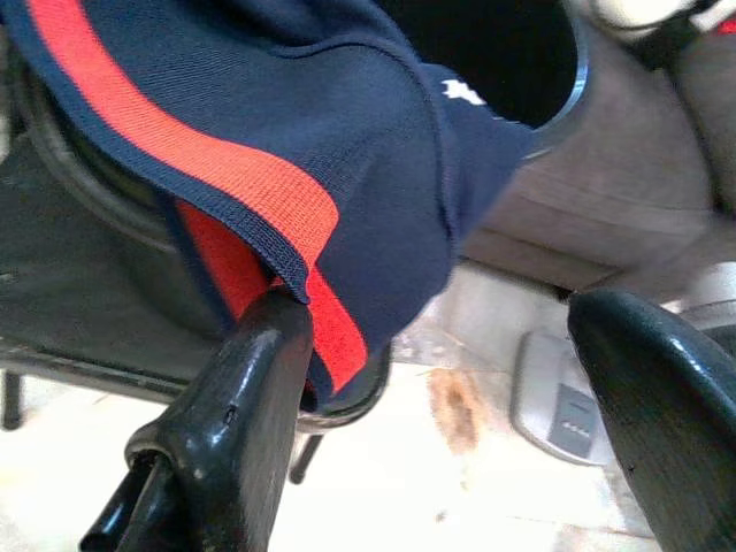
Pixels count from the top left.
deeper of pixel <506, 298> and pixel <124, 306> = Pixel <506, 298>.
depth of pixel <41, 504> = 62cm.
greater camera distance (pixel <108, 257>, pixel <114, 408>) = Pixel <114, 408>.
pixel <253, 207> depth (from camera) = 10cm.
pixel <176, 374> depth estimate = 37cm.
point-to-point distance pixel <176, 374>–pixel <506, 298> = 82cm.
